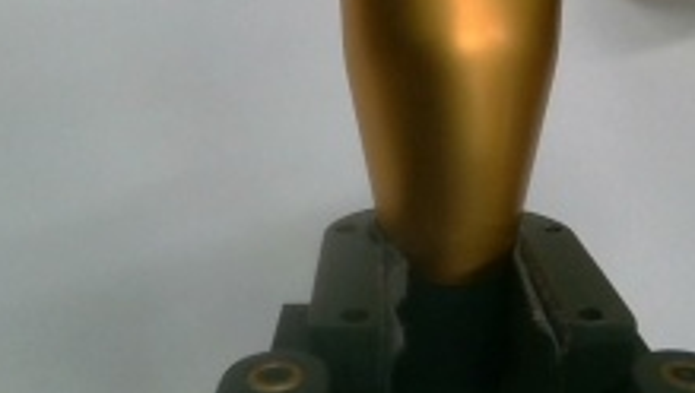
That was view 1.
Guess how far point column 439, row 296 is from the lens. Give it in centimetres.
~9.0 cm
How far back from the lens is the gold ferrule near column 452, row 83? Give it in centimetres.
~8.0 cm
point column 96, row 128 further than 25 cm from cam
no
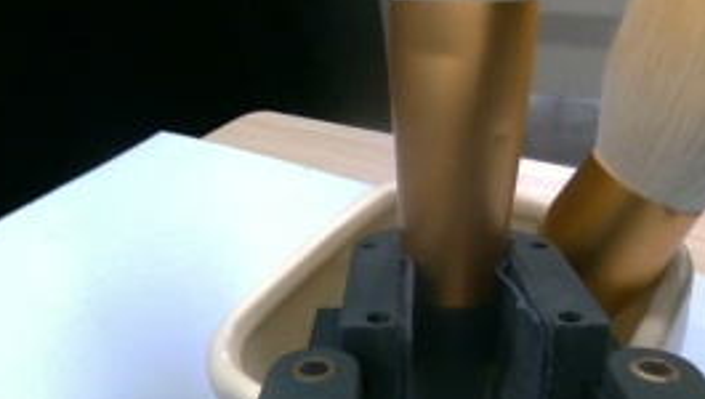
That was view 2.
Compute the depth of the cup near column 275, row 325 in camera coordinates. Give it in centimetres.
~13.1 cm
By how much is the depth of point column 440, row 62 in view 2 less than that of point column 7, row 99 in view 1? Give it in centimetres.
11.1 cm
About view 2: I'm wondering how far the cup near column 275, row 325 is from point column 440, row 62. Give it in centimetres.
~7.8 cm
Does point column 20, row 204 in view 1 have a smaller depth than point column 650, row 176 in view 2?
no
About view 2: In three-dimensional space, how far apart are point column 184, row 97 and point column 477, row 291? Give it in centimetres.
~144.8 cm
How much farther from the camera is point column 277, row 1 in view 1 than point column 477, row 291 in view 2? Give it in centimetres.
14.0 cm
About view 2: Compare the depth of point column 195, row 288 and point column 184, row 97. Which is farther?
point column 184, row 97
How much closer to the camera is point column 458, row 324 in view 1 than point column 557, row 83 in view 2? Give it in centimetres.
133.1 cm
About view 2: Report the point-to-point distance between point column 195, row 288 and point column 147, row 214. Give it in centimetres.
~11.0 cm
